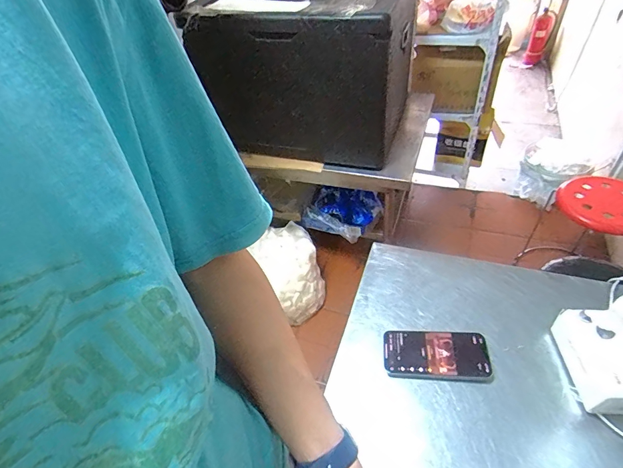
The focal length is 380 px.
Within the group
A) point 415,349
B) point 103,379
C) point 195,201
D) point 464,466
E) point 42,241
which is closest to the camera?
point 42,241

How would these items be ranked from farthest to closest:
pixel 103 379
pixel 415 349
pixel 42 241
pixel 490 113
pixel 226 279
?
pixel 490 113 > pixel 415 349 > pixel 226 279 > pixel 103 379 > pixel 42 241

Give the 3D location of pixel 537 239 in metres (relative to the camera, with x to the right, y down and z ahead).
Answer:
(1.045, 0.026, 1.752)

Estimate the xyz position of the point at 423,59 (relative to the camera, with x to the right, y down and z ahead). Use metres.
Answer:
(0.578, -0.899, 1.957)

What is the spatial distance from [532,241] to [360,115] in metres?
1.122

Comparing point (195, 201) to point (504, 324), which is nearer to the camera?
point (195, 201)

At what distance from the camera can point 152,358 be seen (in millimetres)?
194

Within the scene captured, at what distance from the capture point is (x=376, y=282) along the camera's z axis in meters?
0.654

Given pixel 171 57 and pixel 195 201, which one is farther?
pixel 195 201

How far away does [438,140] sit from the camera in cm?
219.0

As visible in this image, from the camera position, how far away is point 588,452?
1.489ft

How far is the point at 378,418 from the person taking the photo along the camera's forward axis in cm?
50.1

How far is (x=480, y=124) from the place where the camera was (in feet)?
6.571

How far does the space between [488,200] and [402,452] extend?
185.2 cm

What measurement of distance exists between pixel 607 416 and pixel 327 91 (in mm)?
989

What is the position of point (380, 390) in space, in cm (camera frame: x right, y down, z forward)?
(9.5, 21.7, 52.5)

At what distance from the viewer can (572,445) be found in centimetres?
46.0

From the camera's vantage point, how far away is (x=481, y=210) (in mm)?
2032

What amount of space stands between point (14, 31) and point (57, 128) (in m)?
0.037

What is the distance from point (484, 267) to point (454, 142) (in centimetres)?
167.6

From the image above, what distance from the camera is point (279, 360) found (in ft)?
1.132

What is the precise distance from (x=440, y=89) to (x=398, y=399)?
1860 mm

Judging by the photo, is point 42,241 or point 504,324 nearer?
point 42,241
